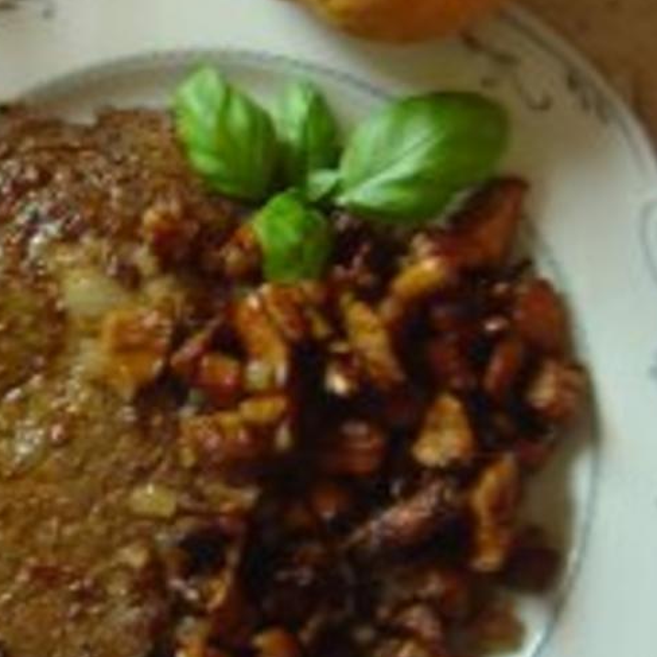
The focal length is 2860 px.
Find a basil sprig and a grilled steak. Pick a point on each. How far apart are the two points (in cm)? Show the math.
Basil sprig: pixel (333, 167), depth ≈ 66.3 cm
Grilled steak: pixel (31, 411), depth ≈ 66.0 cm
Gap in the image plane ≈ 8.9 cm
Depth gap = 66.3 - 66.0 = 0.3 cm
Distance = sqrt(gap in the image plane^2 + depth gap^2) = sqrt(8.9^2 + 0.3^2) = 8.9 cm
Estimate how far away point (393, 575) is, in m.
0.651
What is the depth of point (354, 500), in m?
0.649
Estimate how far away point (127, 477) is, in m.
0.654
